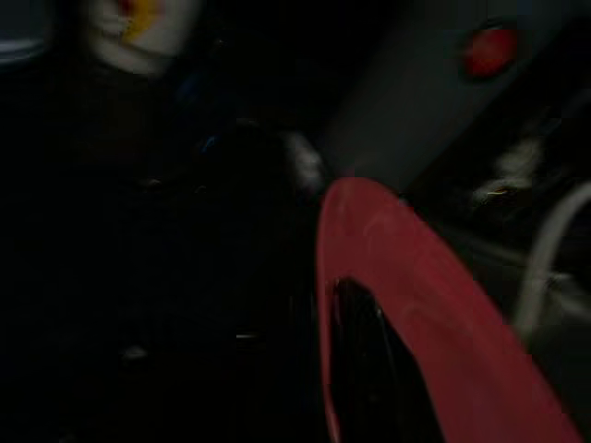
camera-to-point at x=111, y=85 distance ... 273 mm
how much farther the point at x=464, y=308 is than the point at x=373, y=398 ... 163 mm
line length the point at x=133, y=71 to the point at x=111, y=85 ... 35 mm
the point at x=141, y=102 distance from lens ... 276 mm
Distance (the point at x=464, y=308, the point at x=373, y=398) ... 186 mm
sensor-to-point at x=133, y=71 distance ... 301 mm
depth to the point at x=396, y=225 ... 215 mm
